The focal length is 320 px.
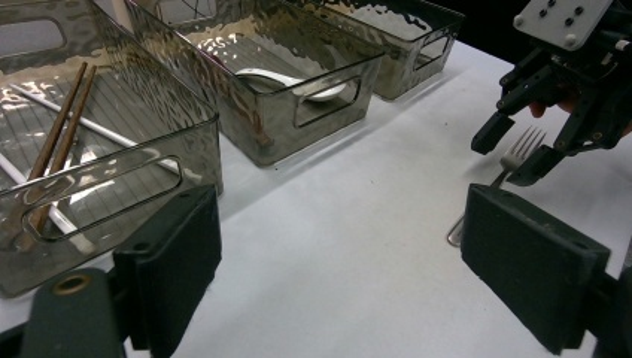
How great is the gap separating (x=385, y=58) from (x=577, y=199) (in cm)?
24.3

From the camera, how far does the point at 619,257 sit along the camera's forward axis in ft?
0.883

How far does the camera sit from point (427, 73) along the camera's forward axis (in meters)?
0.433

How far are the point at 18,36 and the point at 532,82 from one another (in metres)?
0.485

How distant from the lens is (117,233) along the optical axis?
21.1 cm

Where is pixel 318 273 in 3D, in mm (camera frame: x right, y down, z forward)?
(3, 67, 226)

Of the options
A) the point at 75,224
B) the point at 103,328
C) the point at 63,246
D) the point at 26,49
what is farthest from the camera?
the point at 26,49

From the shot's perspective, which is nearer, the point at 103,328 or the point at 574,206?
the point at 103,328

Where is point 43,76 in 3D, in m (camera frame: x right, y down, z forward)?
(-0.290, -0.109, 0.343)

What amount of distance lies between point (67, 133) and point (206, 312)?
207mm

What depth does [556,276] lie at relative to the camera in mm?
65

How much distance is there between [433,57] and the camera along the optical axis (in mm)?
418

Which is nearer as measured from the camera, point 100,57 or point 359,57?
point 359,57

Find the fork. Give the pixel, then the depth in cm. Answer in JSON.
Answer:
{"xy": [514, 152], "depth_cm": 34.2}

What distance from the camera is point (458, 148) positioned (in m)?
0.349

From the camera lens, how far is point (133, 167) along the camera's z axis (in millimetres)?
190

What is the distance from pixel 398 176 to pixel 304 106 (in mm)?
133

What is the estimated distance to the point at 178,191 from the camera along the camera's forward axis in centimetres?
22.7
